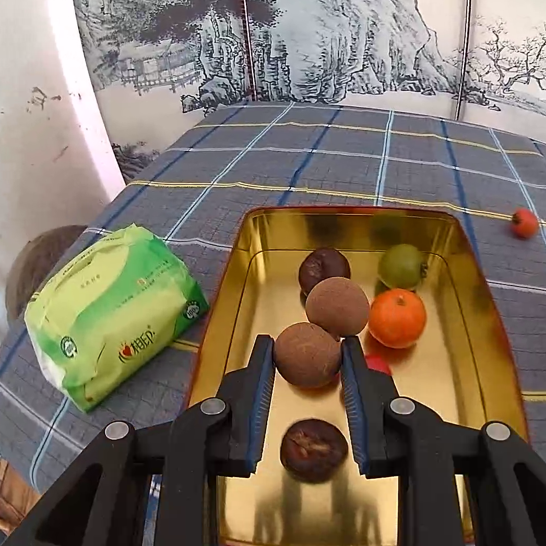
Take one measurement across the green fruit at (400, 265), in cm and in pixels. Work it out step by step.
Actual size ~ 3.7 cm
Opposite edges: (378, 264), (426, 268)
Apparent size = sqrt((426 - 378)**2 + (268 - 264)**2) = 48 px
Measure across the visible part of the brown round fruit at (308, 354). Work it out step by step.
Actual size ~ 2.3 cm
Opposite edges: (291, 385), (323, 329)
Apparent size = sqrt((323 - 291)**2 + (385 - 329)**2) = 64 px
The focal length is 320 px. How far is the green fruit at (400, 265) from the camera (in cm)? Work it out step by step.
Depth = focal length * actual size / apparent size = 320 * 3.7 / 48 = 24.7 cm
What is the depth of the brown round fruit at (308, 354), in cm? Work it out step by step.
Depth = focal length * actual size / apparent size = 320 * 2.3 / 64 = 11.5 cm
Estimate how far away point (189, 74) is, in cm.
66.0
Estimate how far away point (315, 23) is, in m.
0.557
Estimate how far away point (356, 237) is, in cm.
27.6
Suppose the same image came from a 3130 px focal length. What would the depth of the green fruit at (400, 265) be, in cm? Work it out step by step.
Depth = focal length * actual size / apparent size = 3130 * 3.7 / 48 = 241.3 cm
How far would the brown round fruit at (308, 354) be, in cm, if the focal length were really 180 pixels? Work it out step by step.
Depth = focal length * actual size / apparent size = 180 * 2.3 / 64 = 6.5 cm
